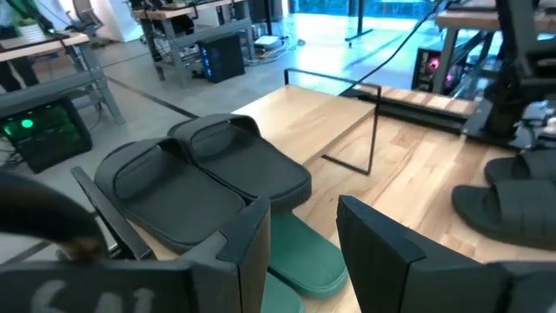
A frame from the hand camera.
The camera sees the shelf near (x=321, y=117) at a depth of 0.449 m.
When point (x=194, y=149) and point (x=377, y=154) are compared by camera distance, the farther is point (x=377, y=154).
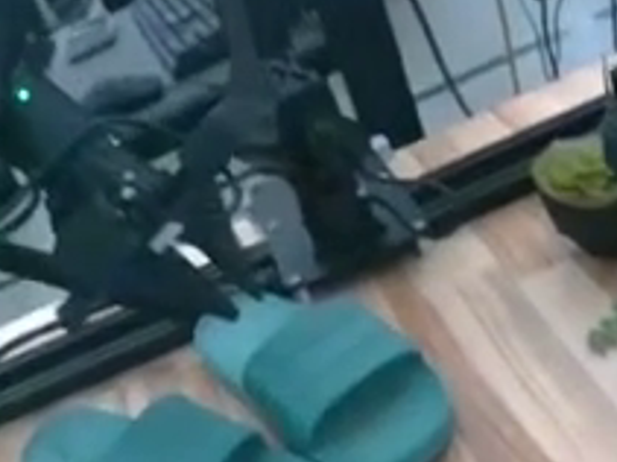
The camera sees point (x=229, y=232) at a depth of 0.623 m.
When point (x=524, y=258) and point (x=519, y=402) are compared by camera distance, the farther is point (x=524, y=258).
